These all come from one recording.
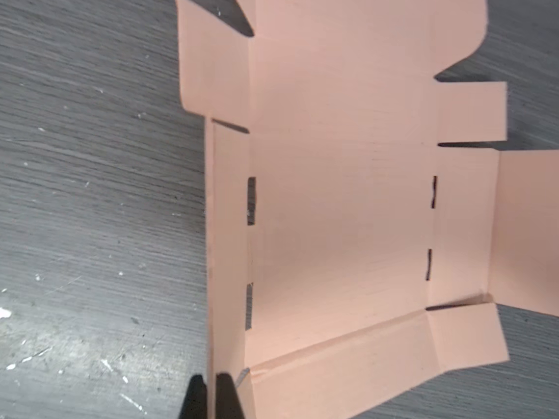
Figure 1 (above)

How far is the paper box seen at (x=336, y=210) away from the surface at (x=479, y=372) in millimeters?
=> 156
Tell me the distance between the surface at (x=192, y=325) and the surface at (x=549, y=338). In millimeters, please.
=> 257
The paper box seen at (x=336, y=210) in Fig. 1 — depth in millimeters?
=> 208
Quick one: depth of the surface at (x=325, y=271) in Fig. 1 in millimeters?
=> 205
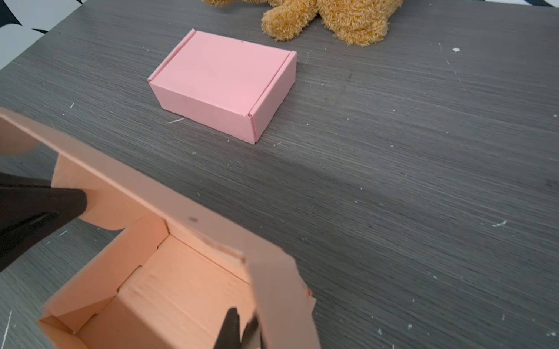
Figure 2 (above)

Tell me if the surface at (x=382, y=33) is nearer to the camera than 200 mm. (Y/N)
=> N.
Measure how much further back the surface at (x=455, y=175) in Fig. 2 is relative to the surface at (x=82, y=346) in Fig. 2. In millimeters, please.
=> 68
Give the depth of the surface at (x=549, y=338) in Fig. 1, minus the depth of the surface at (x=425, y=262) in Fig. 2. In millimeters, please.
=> 70
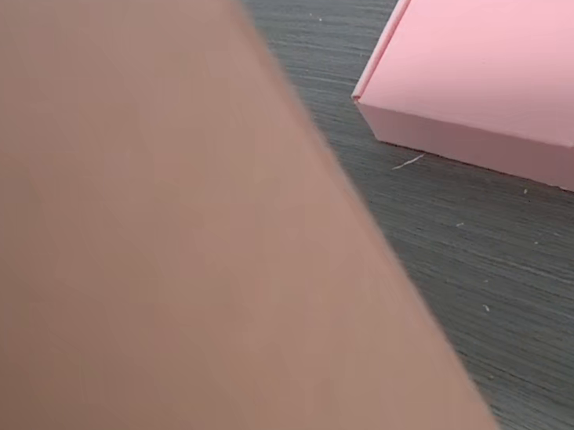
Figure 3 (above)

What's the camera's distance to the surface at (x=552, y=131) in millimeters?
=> 258
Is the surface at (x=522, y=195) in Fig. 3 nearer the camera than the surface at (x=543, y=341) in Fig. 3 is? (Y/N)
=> N.
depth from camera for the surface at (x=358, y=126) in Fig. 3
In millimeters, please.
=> 391
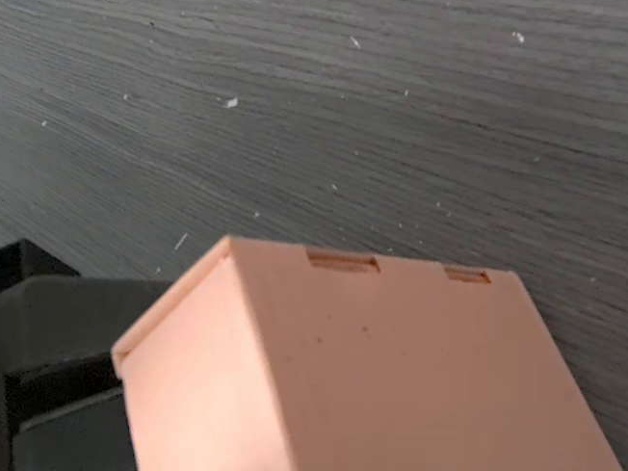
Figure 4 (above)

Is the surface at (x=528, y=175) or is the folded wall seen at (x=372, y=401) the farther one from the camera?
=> surface at (x=528, y=175)
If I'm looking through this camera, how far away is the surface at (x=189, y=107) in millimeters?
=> 279
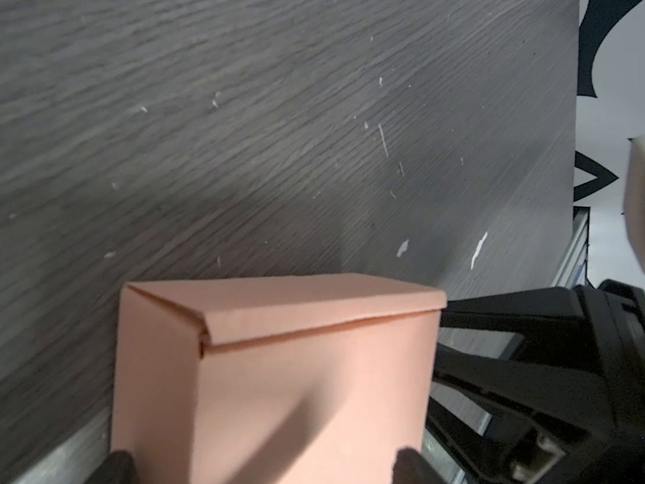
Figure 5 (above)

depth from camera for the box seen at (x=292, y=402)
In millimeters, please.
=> 97
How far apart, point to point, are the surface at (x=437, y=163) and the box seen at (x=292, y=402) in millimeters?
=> 180
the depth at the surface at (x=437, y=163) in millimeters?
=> 242
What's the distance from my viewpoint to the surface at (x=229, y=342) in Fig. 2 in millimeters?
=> 73
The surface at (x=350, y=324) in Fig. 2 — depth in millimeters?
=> 194
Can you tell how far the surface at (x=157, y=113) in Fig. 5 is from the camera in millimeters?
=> 105
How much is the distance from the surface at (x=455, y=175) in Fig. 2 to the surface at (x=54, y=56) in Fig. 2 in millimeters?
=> 638
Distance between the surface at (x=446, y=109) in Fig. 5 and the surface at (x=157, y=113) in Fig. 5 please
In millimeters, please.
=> 185
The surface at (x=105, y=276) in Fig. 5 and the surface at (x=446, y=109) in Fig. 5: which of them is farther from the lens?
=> surface at (x=446, y=109) in Fig. 5
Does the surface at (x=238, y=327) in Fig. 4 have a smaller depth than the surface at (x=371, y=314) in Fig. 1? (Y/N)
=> Y.
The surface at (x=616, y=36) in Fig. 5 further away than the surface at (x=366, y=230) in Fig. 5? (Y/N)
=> Y.
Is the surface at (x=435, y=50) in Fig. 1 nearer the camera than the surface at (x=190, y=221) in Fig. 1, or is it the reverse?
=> surface at (x=190, y=221) in Fig. 1
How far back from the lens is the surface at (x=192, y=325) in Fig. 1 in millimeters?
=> 192
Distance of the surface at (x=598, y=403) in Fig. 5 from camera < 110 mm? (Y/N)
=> N.
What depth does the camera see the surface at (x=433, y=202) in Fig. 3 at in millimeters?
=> 328
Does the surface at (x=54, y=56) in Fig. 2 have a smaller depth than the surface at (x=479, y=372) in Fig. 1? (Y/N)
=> N.
